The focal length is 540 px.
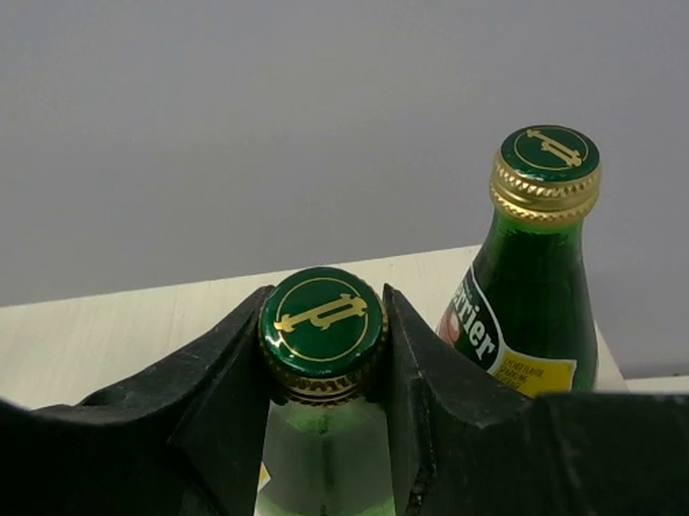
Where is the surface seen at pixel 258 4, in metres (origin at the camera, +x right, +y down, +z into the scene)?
(-0.055, -0.161, 0.333)

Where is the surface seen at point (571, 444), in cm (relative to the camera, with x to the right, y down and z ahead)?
(1.4, 1.1, 3.2)

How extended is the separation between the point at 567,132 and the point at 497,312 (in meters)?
0.058

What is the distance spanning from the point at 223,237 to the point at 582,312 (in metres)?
0.368

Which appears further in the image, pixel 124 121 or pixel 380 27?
pixel 124 121

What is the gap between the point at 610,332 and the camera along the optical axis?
60.5 cm

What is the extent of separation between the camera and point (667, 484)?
3.1 cm

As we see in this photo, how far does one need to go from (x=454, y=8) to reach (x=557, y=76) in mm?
94

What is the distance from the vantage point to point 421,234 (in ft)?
1.587

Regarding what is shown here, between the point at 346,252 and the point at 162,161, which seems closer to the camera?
the point at 162,161

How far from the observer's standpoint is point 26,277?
1.707 feet

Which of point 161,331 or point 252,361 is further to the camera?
point 161,331

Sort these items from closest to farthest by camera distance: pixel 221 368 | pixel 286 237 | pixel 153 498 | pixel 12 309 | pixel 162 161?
1. pixel 153 498
2. pixel 221 368
3. pixel 12 309
4. pixel 162 161
5. pixel 286 237

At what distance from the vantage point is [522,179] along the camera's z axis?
0.136 metres

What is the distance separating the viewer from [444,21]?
34.3cm

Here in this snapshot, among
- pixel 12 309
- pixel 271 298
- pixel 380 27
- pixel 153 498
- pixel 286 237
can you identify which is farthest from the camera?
pixel 286 237

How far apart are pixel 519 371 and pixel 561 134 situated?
7.7 centimetres

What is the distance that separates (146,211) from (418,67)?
25.9 centimetres

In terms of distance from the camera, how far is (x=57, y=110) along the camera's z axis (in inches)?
15.24

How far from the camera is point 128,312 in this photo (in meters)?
0.362

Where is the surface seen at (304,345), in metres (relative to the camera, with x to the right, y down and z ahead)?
(-0.009, 0.018, 0.115)

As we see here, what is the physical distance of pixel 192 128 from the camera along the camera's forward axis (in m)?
0.401

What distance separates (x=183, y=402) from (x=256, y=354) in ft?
0.106
